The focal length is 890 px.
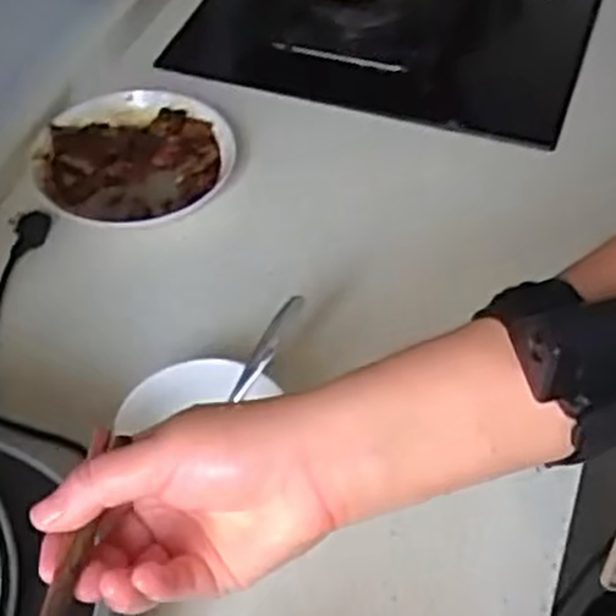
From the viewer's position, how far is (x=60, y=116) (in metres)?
0.897

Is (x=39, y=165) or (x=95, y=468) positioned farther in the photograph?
(x=39, y=165)

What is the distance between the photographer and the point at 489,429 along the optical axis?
37.6 cm

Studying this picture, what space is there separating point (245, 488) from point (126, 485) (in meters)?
0.049

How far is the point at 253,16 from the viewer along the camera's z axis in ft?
3.388

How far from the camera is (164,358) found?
2.521 ft

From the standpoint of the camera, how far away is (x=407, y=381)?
378 millimetres

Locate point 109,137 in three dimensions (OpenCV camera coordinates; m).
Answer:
(-0.201, -0.170, 0.889)

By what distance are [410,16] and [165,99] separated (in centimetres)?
30.8

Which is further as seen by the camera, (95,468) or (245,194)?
(245,194)

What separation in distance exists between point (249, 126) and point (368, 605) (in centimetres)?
51.8

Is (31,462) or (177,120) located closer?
(31,462)

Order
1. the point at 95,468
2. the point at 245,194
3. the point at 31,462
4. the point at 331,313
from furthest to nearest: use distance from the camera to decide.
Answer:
the point at 245,194 → the point at 331,313 → the point at 31,462 → the point at 95,468

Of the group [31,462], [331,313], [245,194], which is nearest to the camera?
[31,462]

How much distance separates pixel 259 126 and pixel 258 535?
0.634 metres

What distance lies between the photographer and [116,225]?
0.802m

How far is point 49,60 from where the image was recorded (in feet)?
3.176

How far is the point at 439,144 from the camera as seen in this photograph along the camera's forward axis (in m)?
0.947

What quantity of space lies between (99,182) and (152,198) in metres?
0.057

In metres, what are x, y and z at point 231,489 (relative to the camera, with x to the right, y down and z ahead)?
(-0.032, 0.075, 0.360)

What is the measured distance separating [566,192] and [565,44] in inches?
13.02

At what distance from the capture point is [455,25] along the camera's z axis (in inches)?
43.70

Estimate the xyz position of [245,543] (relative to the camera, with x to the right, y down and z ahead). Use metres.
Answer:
(-0.027, 0.101, 0.374)
